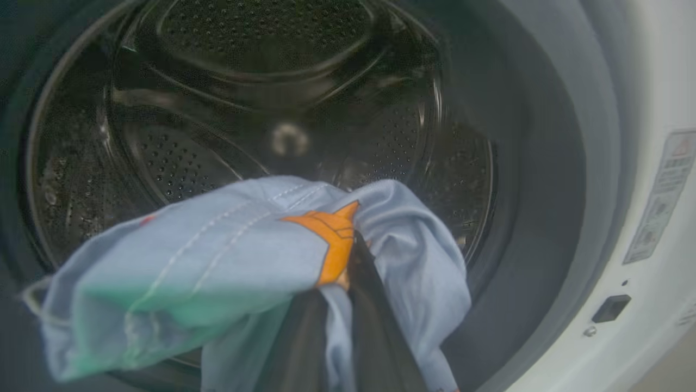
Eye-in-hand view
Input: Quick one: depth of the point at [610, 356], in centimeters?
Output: 16.5 centimeters
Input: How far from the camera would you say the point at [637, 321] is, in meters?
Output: 0.151 meters
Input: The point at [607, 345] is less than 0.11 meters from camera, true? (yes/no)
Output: No
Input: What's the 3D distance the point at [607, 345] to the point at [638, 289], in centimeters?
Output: 5.0 centimeters
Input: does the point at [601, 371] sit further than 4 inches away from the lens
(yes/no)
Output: Yes
